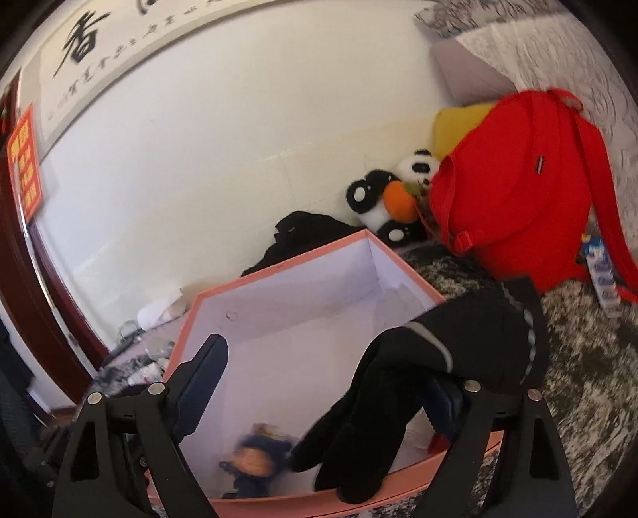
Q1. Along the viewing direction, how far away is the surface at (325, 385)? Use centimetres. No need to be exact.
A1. Approximately 29 cm.

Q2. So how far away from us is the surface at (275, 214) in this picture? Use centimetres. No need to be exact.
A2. Around 67 cm.

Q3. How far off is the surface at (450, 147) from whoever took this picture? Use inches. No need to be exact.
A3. Its depth is about 21 in.

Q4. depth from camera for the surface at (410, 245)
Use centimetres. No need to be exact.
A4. The surface at (410, 245) sits about 55 cm away.

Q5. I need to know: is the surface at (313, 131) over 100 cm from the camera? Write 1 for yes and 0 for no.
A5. 0

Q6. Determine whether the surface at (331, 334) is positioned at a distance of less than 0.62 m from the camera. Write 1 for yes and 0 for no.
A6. 1

